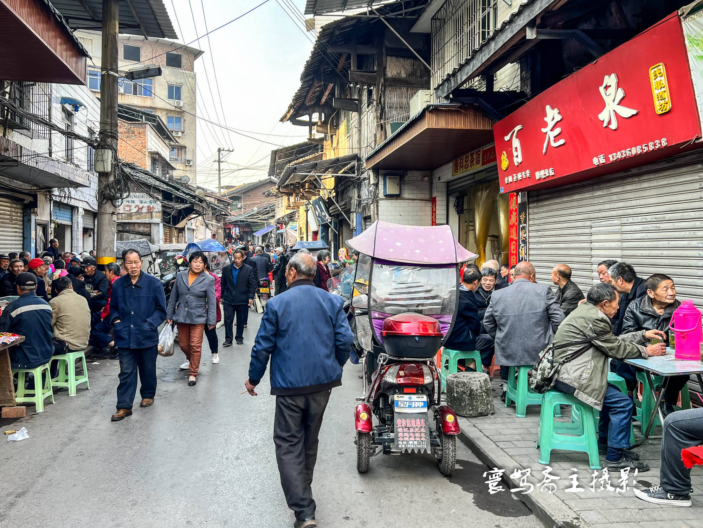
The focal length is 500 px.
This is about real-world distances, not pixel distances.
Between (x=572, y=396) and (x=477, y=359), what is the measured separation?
7.40 ft

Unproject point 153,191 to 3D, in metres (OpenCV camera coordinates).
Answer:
(-9.39, -3.43, 23.77)

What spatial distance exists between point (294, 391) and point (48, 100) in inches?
605

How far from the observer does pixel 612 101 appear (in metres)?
6.23

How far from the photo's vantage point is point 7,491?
13.0ft

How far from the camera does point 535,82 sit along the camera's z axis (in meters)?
8.98

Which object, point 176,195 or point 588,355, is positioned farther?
point 176,195

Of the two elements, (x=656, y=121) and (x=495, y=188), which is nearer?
(x=656, y=121)

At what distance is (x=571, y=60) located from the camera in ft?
26.8

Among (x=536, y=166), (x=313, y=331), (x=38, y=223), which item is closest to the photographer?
(x=313, y=331)

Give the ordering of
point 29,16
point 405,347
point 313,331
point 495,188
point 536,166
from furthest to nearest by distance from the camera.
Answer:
point 495,188, point 536,166, point 29,16, point 405,347, point 313,331

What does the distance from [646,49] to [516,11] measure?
1.62 m

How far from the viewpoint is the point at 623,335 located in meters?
4.92

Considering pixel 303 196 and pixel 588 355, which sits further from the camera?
pixel 303 196

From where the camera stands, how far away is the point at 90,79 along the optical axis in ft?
126

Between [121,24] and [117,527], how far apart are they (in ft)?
47.1

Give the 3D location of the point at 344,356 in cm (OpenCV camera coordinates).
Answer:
(-5, 69, 375)

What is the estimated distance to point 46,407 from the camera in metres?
6.28

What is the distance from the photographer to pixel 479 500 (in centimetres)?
395

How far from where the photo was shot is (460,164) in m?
12.5

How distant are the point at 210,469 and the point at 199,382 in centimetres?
324

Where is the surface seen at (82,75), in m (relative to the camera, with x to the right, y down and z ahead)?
(-4.86, -3.39, 9.08)

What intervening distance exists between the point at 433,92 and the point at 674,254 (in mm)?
6527
